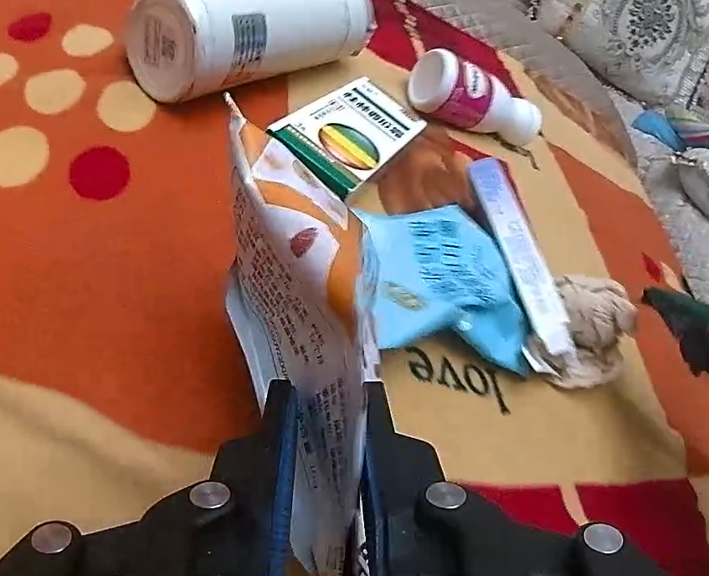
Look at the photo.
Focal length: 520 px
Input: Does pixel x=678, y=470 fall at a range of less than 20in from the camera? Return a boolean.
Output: True
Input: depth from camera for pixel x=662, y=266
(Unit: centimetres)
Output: Around 44.0cm.
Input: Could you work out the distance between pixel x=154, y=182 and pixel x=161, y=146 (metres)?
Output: Around 0.026m.
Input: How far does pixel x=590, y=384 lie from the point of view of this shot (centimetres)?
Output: Around 26.0cm.
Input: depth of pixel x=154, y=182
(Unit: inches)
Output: Around 8.4in.
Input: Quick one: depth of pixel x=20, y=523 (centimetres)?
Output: Around 11.5cm.
